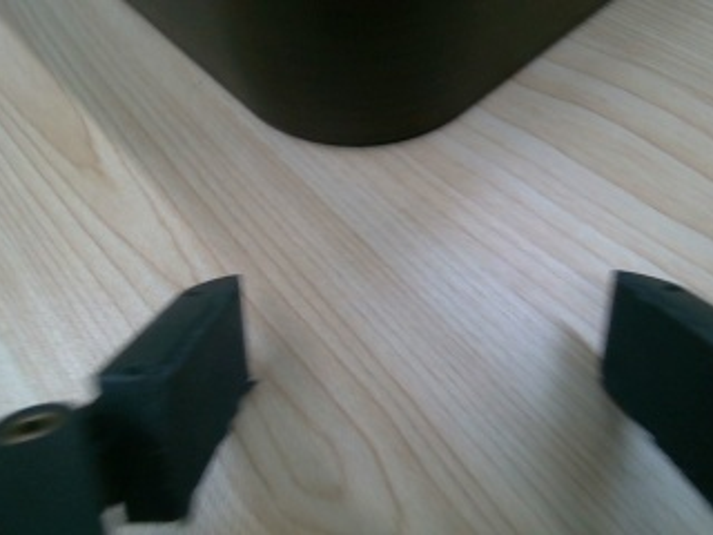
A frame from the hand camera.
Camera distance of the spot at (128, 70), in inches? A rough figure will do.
6 inches
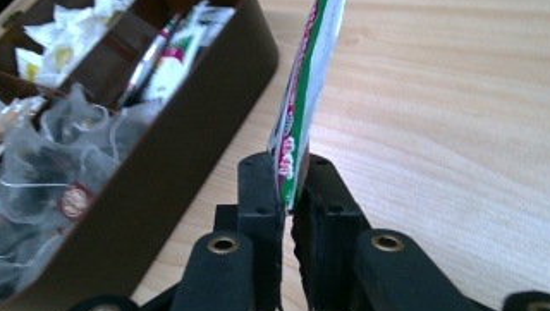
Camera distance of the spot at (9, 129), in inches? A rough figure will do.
10 inches
